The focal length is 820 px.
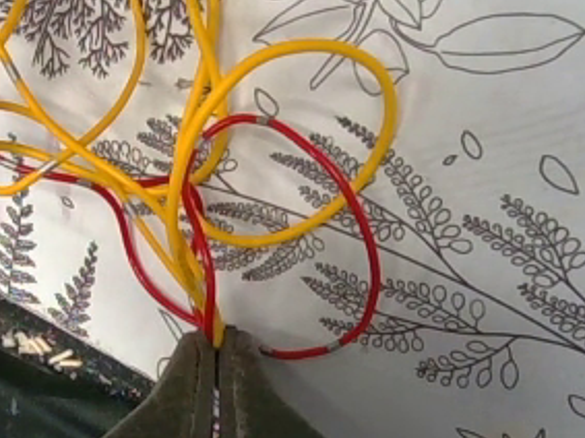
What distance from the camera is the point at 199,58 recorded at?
5.51 inches

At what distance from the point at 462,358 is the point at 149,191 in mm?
62

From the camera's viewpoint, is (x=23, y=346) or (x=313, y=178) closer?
(x=313, y=178)

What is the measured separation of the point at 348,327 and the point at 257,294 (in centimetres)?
1.8

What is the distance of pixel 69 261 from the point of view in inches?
6.44

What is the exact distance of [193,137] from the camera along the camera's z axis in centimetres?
13.8

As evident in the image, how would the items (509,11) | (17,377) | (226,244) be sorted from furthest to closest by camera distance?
(17,377), (226,244), (509,11)

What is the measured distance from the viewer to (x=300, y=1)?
13.1 cm

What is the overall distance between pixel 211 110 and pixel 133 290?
0.042 metres

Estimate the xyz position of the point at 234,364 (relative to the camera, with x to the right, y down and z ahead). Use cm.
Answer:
(-0.9, 2.2, 12.1)

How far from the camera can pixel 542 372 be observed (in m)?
0.129

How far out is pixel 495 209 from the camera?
4.97 inches

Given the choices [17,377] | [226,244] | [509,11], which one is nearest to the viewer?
[509,11]

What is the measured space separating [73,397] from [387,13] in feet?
0.376

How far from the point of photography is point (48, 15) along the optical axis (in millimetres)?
151

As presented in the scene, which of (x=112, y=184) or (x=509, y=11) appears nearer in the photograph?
(x=509, y=11)

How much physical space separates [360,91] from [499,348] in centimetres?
4.6

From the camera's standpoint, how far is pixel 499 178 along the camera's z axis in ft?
0.409

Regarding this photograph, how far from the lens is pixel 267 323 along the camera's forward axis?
148 millimetres

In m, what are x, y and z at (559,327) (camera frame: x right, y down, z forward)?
(0.040, 0.017, 0.126)

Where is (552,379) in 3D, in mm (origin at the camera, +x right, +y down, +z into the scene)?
(40, 25, 129)

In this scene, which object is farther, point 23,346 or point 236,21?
point 23,346
